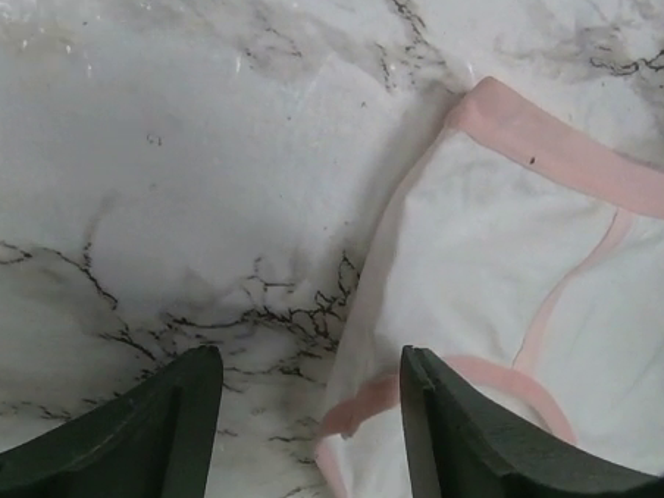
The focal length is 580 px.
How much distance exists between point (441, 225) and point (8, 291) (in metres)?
0.110

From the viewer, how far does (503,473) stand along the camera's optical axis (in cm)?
6.7

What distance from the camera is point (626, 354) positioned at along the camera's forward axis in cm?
22.4

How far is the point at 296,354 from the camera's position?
0.162 m

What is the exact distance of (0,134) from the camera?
0.392 ft

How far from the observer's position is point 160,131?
13.2cm

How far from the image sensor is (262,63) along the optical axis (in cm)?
13.8

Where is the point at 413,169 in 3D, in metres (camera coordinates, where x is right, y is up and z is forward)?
(0.022, 0.021, 0.154)

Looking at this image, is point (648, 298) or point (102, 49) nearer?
point (102, 49)

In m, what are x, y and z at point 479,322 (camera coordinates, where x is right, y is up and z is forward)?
(0.047, -0.023, 0.182)

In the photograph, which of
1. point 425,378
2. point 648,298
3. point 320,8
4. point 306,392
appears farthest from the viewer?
point 648,298

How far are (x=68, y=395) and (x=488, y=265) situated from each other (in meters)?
0.123

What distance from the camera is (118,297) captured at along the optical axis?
0.452 ft

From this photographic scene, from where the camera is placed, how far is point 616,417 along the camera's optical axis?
0.232 metres

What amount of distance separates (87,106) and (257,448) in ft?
0.336

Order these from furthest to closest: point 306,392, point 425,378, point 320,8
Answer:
1. point 306,392
2. point 320,8
3. point 425,378

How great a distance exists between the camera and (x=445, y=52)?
6.16 inches

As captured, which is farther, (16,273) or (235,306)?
(235,306)

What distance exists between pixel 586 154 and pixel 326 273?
87 millimetres

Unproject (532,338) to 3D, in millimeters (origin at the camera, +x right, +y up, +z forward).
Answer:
(68, -31, 194)

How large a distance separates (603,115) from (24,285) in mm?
173

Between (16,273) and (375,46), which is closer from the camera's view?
(16,273)
